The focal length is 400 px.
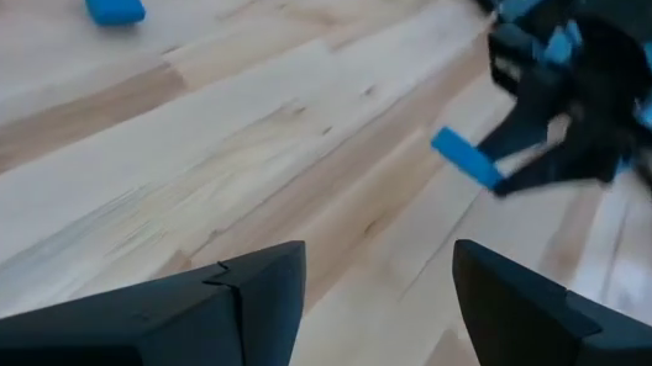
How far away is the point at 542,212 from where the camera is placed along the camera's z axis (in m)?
0.43

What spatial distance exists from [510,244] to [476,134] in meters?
0.13

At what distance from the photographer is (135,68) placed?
0.961 feet

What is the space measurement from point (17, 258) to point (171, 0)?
230 millimetres

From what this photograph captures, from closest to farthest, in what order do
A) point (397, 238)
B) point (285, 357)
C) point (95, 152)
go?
1. point (285, 357)
2. point (95, 152)
3. point (397, 238)

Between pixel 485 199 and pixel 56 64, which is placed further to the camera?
pixel 485 199

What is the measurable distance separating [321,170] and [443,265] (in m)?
0.13

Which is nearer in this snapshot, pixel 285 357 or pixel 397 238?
pixel 285 357

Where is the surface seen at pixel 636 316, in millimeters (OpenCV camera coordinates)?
(341, 146, 417)

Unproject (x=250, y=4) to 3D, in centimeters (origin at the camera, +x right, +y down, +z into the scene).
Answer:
(-7.0, -16.6, 37.7)

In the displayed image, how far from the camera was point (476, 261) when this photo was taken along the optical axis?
88 millimetres

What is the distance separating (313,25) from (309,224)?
0.22m

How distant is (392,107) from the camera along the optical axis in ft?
1.30

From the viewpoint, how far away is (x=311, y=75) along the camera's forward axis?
368 millimetres

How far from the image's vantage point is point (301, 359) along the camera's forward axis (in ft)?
0.81

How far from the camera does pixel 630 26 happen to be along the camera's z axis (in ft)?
0.66

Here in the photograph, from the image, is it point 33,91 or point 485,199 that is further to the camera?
point 485,199

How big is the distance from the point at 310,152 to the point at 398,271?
0.387 feet

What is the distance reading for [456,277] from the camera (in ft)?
0.33

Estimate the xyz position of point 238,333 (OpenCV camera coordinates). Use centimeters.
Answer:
(-1.4, 2.4, 6.4)

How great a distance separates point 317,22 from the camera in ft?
1.34

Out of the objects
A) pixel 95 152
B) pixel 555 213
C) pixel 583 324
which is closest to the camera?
pixel 583 324

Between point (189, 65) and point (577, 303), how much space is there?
1.018 feet
